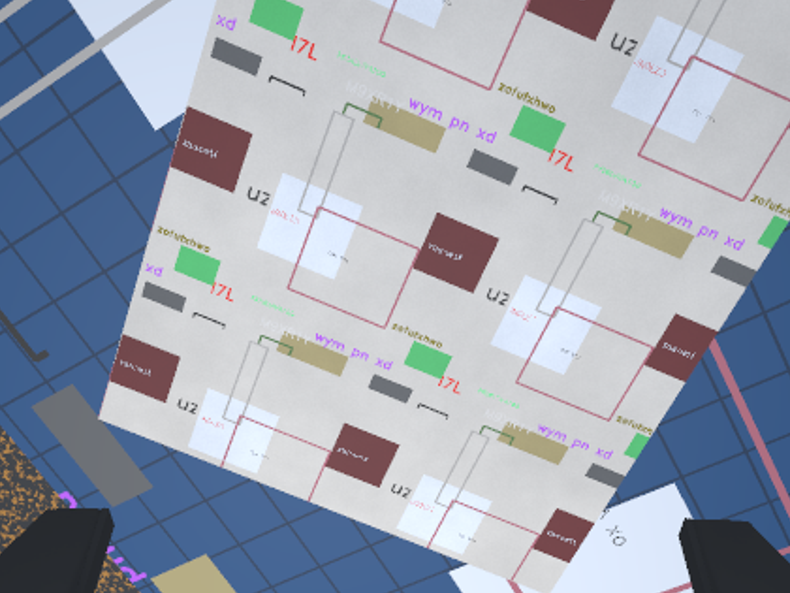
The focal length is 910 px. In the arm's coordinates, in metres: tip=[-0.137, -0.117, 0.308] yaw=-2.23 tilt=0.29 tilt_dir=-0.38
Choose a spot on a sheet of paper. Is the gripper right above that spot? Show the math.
Sheet of paper: pixel (501, 179)
Going straight down, the gripper lands at: (450, 168)
Error right in the picture ≈ 0.018 m
Error up in the picture ≈ -0.002 m
Picture right, in the arm's axes = (cos(yaw), sin(yaw)) = (cos(-2.23), sin(-2.23)) = (-0.612, -0.790)
Picture up, in the arm's axes = (-sin(yaw), cos(yaw)) = (0.790, -0.612)
Move = error right * picture right + error up * picture up = 0.018 * (-0.612, -0.790) + (-0.002) * (0.790, -0.612) = (-0.013, -0.013) m
New position = tip + move = (-0.137, -0.117) + (-0.013, -0.013) = (-0.150, -0.130) m
Length of the move = sqrt((-0.013)^2 + (-0.013)^2) = 0.018 m
Lined up (within 0.02 m)? 0.018 < 0.02, so yes
